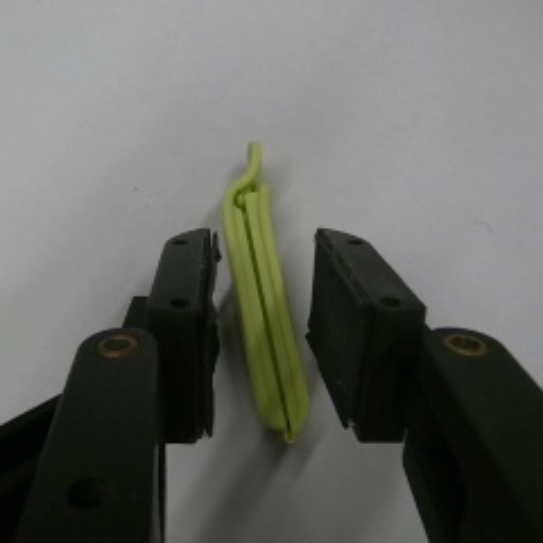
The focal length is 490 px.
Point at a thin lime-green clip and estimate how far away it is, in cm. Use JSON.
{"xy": [274, 367], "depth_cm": 9.7}
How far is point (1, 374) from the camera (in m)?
0.111
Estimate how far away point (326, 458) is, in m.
0.105
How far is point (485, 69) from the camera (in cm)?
13.6
